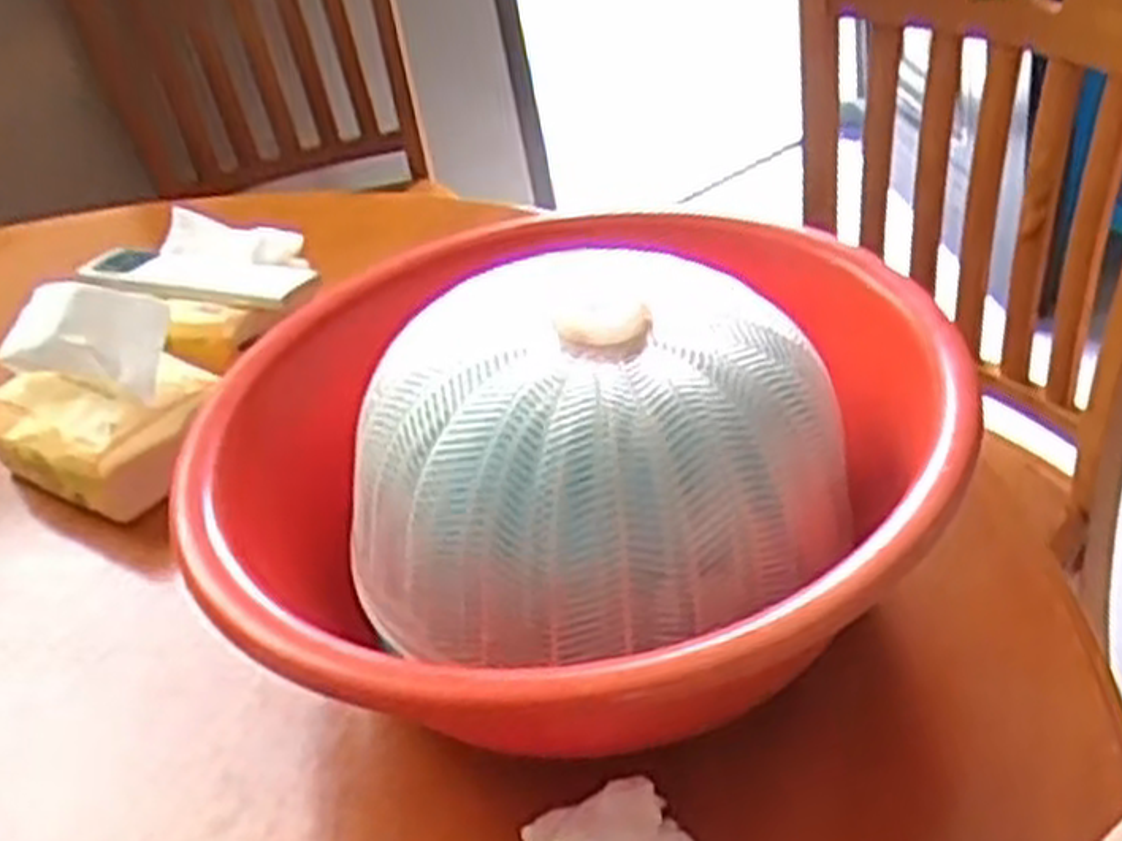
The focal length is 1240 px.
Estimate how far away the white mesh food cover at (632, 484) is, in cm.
57.3
